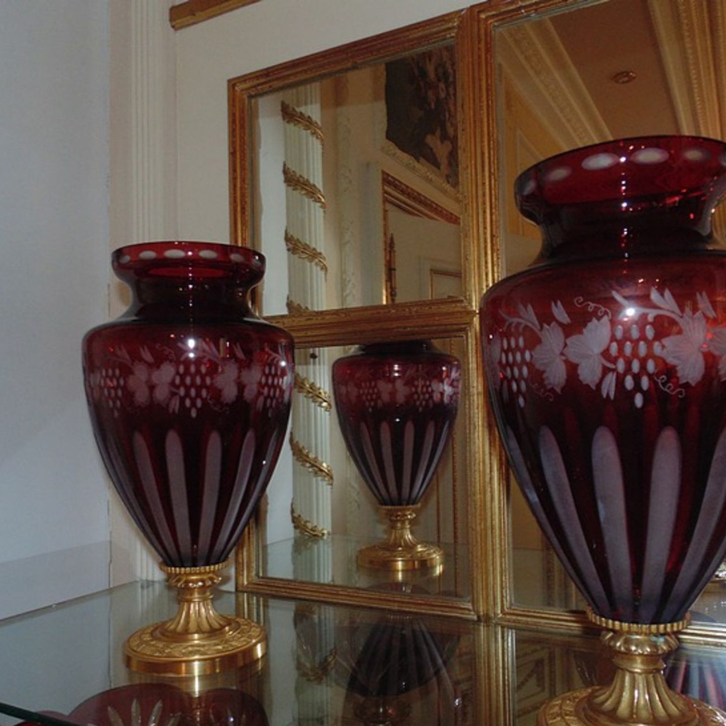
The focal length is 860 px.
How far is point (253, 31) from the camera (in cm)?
102.5
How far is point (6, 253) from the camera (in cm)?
96.0
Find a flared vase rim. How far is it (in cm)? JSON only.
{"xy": [634, 144], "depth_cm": 58.0}
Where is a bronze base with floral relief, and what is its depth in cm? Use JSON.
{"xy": [194, 631], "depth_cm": 83.3}
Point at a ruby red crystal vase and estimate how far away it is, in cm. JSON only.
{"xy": [188, 430], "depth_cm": 76.1}
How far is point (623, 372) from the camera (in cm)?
56.7
